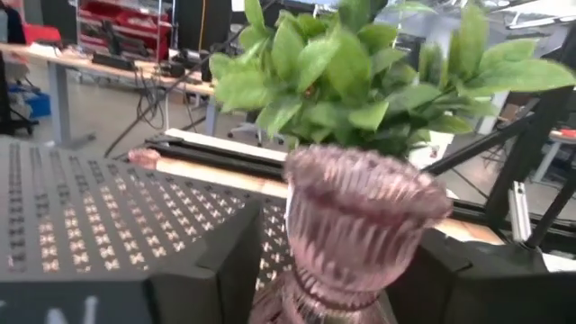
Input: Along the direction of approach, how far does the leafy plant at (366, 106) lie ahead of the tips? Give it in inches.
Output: About 0.4 inches.
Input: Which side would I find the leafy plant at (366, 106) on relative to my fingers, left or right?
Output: Right.
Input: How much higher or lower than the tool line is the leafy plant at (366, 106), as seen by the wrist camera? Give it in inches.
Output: 1.5 inches up.
